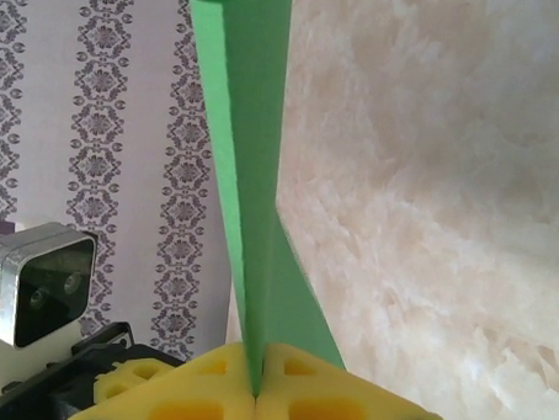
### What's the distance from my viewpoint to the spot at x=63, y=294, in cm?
Looks like 20.9 centimeters.

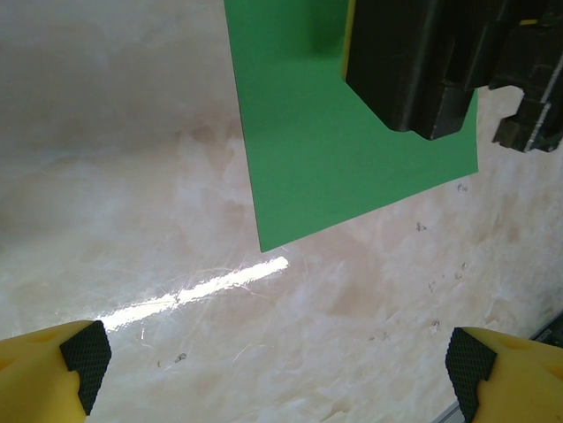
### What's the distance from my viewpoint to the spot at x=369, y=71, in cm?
Looks like 13.7 centimeters.

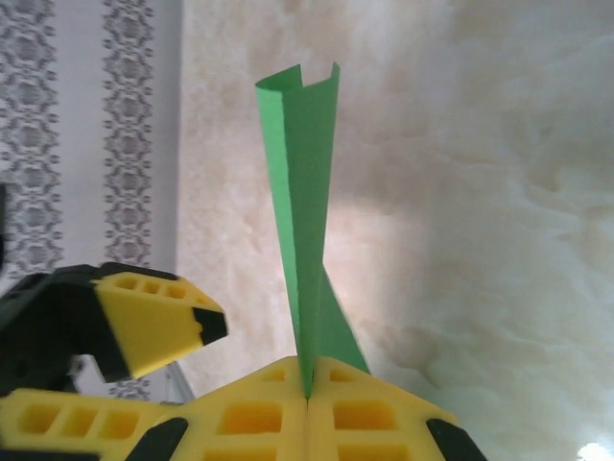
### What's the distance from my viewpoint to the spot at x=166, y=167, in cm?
Looks like 65.5 centimeters.

